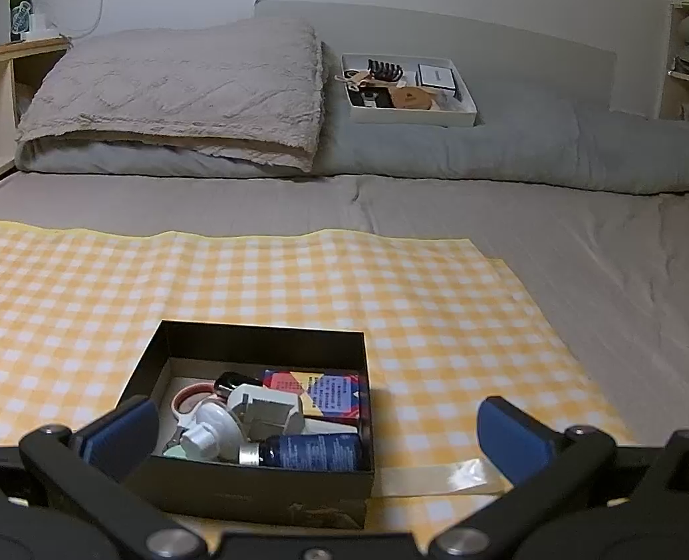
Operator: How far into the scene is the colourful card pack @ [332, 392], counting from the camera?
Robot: approximately 44 centimetres
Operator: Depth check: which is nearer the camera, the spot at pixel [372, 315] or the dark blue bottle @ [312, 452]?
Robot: the dark blue bottle @ [312, 452]
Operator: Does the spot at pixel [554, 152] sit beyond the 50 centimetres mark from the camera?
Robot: yes
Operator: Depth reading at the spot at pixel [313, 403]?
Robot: approximately 43 centimetres
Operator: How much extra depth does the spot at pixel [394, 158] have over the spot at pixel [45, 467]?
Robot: approximately 105 centimetres
